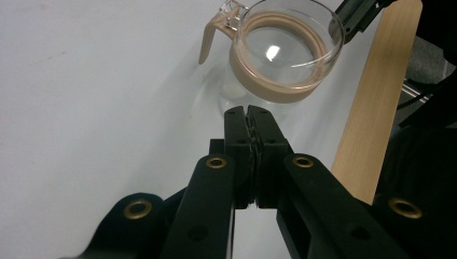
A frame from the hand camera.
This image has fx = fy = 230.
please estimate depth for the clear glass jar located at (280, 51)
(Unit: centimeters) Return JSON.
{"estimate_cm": 19}

